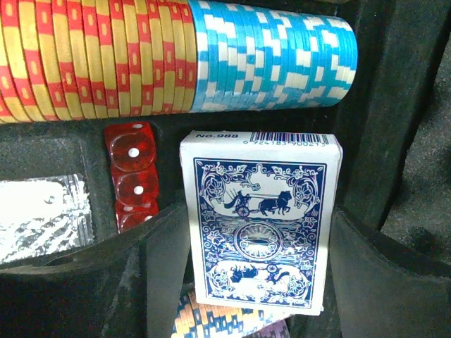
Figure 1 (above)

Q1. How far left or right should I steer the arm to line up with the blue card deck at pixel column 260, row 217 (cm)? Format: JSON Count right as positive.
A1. {"right_cm": 0.1}

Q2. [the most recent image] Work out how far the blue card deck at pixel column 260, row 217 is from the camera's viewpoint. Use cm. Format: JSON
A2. {"value_cm": 13.4}

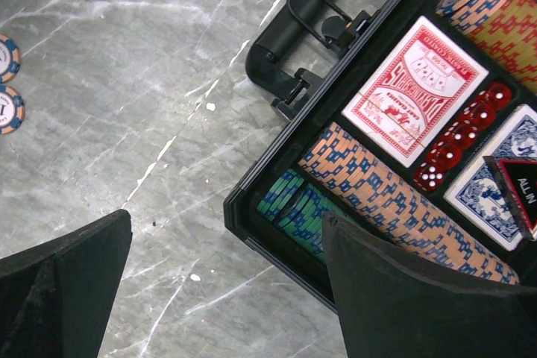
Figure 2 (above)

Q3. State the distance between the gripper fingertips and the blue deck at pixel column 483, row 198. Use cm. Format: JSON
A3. {"value_cm": 21.2}

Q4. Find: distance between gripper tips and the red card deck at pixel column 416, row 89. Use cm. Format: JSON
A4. {"value_cm": 18.2}

